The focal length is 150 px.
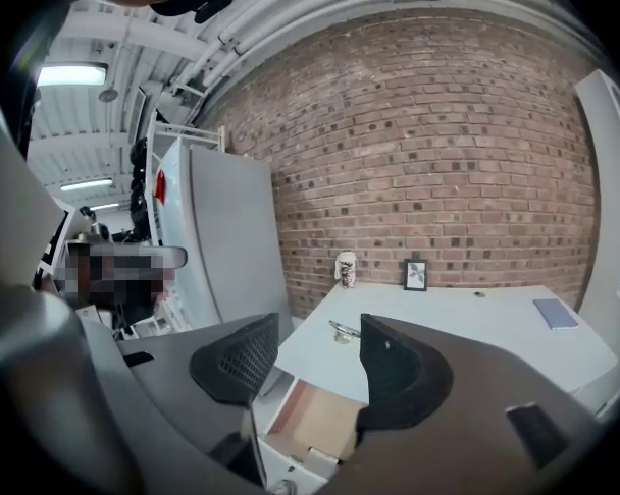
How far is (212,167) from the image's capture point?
0.56 m

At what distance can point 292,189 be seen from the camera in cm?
90.3

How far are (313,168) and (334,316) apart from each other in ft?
2.48

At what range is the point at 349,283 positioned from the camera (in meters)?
0.74

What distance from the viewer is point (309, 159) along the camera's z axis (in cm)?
79.7

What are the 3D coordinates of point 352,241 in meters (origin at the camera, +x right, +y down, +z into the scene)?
(0.226, -0.029, 0.800)

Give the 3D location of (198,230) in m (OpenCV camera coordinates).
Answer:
(-0.444, -0.063, 0.533)

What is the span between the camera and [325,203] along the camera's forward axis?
0.82 m

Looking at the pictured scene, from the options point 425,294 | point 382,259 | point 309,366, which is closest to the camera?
point 309,366

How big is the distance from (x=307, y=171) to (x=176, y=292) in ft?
3.69

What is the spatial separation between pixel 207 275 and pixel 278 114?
1049mm

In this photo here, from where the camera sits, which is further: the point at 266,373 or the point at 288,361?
the point at 288,361

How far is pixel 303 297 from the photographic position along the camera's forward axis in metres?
1.08

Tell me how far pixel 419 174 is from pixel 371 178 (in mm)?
225

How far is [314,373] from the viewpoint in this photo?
347 mm

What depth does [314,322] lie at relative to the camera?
0.56 metres

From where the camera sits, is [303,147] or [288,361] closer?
[288,361]

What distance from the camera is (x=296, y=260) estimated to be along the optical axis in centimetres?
102.2

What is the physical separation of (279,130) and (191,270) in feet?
3.11

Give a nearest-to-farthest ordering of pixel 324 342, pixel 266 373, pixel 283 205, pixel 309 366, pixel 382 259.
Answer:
pixel 266 373 → pixel 309 366 → pixel 324 342 → pixel 382 259 → pixel 283 205

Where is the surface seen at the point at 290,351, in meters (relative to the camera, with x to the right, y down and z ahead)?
(-0.063, 0.326, 0.428)

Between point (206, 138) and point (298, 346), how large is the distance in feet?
5.07

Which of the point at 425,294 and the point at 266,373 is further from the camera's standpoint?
the point at 425,294
